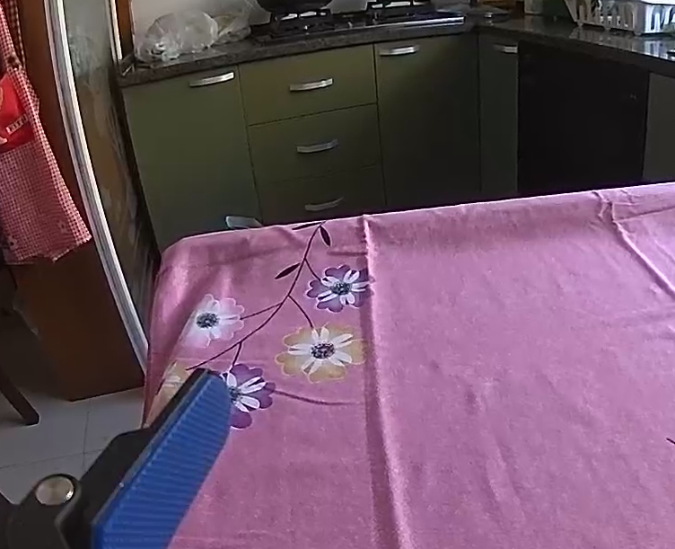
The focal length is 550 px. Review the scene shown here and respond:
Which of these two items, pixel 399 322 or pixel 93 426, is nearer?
pixel 399 322

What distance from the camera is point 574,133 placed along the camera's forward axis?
145.5 cm

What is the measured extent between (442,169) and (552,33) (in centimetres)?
73.3

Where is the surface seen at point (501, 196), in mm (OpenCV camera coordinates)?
(613, -293, 2003)

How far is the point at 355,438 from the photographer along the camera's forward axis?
360mm

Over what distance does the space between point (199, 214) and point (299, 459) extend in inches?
65.50

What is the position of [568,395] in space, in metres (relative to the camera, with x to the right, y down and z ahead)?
(0.158, 0.088, 0.356)

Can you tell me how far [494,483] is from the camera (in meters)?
0.306

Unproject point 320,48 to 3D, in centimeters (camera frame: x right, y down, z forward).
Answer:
(-7.7, -75.1, 176.1)

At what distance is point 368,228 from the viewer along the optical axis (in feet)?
1.878

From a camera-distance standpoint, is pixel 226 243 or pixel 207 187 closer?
pixel 226 243

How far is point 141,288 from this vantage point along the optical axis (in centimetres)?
163.8

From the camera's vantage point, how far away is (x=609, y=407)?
13.28 inches

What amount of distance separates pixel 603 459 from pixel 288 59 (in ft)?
5.598

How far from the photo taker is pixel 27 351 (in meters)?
1.775

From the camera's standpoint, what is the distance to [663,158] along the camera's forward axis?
1.124m

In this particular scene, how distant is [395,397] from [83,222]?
106.1 centimetres

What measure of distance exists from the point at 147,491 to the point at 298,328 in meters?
0.391

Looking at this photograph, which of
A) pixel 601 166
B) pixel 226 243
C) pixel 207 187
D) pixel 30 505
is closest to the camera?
pixel 30 505

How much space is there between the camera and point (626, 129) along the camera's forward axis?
1.229 metres

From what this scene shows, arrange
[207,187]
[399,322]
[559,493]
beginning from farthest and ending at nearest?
[207,187]
[399,322]
[559,493]

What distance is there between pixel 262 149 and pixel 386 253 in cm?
141.6

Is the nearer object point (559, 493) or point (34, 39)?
point (559, 493)
